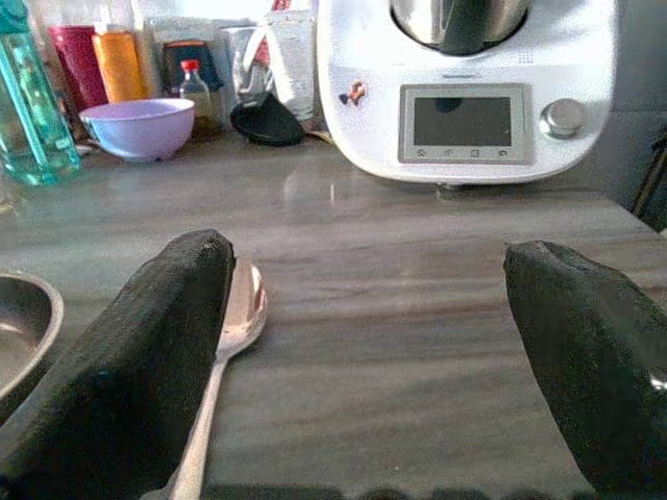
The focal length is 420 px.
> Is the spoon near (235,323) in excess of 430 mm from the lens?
no
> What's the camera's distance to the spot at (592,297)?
71 mm
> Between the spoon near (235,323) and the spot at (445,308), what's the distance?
123 mm
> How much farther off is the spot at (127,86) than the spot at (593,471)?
547 mm
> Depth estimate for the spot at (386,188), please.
443 mm
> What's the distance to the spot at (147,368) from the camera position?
61 mm
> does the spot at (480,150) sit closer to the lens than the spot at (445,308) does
no
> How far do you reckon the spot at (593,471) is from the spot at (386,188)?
386 mm
